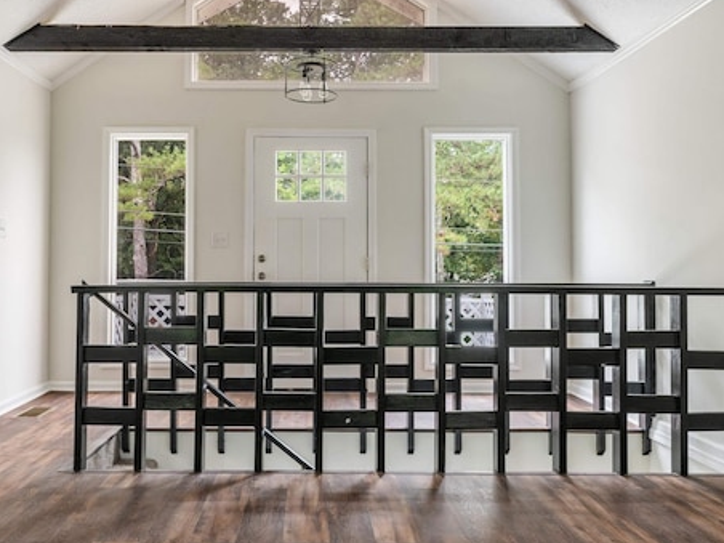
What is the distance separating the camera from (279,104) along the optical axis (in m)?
5.04

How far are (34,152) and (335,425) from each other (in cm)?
336

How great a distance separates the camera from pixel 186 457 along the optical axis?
3830 mm

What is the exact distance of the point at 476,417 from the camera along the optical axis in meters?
3.03

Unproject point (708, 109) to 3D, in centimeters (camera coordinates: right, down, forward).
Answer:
(183, -86, 338)

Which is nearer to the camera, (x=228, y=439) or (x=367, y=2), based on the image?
(x=228, y=439)

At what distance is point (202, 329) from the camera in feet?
9.55

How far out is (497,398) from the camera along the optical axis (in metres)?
3.05

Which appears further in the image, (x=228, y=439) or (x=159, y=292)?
(x=228, y=439)

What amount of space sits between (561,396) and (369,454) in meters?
1.48

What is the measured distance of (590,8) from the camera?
3.99m

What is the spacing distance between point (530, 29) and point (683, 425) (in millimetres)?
2629

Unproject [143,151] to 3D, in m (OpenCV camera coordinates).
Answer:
(-1.84, -1.01, 5.03)

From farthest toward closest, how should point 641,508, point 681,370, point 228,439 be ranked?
point 228,439
point 681,370
point 641,508

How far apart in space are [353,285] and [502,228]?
256 centimetres

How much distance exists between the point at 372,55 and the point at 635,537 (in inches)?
157

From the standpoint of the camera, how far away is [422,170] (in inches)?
202

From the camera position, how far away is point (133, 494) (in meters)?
2.60

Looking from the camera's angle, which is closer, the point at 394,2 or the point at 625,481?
the point at 625,481

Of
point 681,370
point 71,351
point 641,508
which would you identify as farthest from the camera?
point 71,351

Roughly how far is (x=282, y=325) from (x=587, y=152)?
2.74 m

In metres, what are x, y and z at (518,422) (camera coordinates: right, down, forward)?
(1.07, 1.03, 4.35)

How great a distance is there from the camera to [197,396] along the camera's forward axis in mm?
2887
